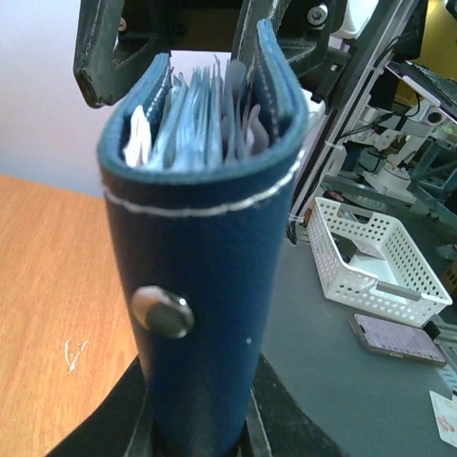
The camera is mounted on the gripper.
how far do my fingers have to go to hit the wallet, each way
Left 0.0 cm / up 5.4 cm / back 3.6 cm
